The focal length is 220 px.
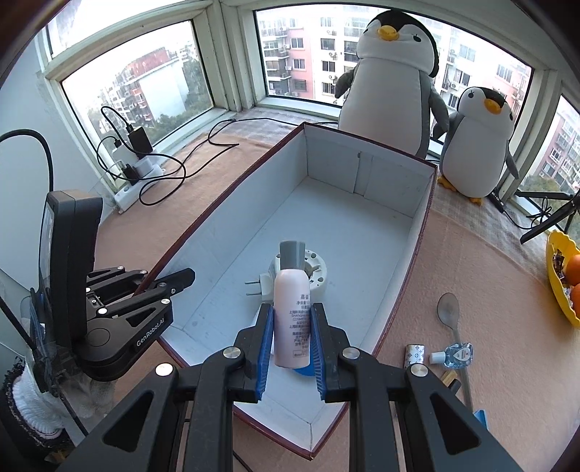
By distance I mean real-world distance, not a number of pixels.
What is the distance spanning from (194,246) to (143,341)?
0.110 m

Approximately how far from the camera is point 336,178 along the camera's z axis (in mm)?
324

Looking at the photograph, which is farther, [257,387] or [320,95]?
[320,95]

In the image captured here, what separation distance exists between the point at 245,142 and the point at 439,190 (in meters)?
0.408

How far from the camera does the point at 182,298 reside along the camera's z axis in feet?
0.726

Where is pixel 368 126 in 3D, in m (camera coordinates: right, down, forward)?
(0.135, -0.218, 0.326)

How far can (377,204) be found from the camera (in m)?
0.317

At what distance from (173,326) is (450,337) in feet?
1.070

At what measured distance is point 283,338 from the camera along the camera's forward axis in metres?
0.109

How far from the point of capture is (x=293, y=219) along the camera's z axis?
1.025ft

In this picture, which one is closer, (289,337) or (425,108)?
(289,337)

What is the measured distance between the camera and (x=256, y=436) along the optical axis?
6.87 inches

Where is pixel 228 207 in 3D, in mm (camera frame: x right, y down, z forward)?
(-65, -46, 224)

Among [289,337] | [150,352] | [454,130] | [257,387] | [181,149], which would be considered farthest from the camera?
[181,149]

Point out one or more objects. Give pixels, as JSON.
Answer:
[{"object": "box", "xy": [422, 232]}]

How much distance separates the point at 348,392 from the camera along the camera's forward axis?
0.064m

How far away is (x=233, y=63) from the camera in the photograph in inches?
16.93

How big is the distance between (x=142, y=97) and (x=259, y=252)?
1.609 feet
